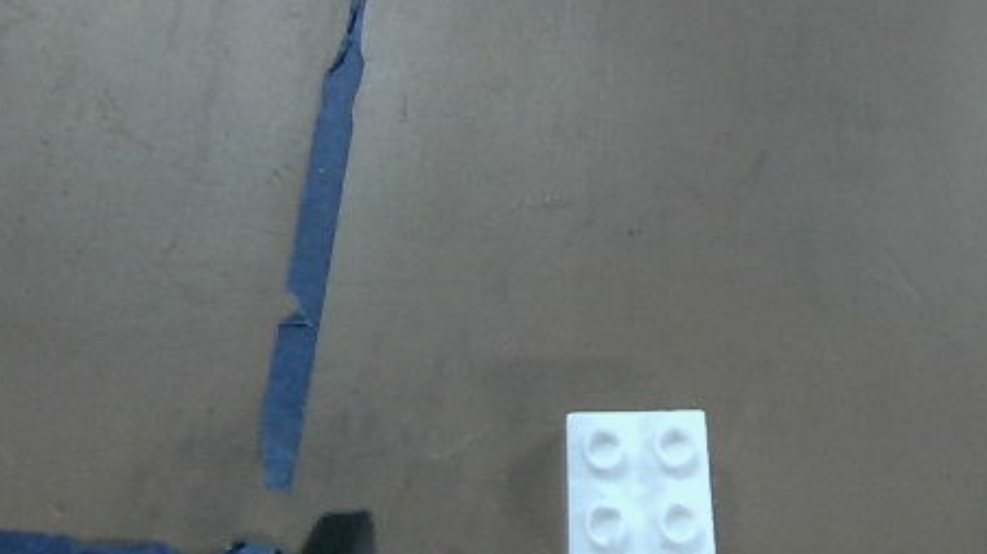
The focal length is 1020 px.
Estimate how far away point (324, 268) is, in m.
0.256
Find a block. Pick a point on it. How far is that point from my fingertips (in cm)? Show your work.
Where the fingertips would meet: at (678, 533), depth ≈ 16.0 cm
Block: at (635, 463), depth ≈ 22.4 cm
Forward = object depth - fingertip depth = 22.4 - 16.0 = 6.4 cm
Right of the fingertips ≈ -0.5 cm
Down from the fingertips ≈ 0.8 cm
Straight-line distance = √(forward² + right² + down²) = √(6.4² + (-0.5)² + 0.8²) = 6.5 cm
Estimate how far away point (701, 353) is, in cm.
25.6
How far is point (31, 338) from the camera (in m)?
0.244
